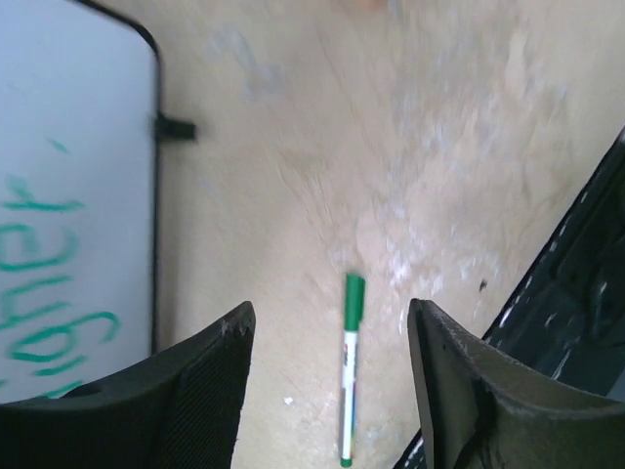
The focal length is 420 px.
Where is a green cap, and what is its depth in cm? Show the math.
Position in the image: (354, 300)
Opposite edges: (353, 331), (356, 274)
Apparent size = √((356 - 353)² + (331 - 274)²) = 57 px
Actual size ≈ 4.2 cm
Depth = focal length × actual size / apparent size = 420 × 4.2 / 57 = 30.9 cm
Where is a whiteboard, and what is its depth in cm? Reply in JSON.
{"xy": [49, 65], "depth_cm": 20.1}
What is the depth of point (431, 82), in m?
0.32
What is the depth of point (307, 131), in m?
0.30
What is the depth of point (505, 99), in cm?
32.5
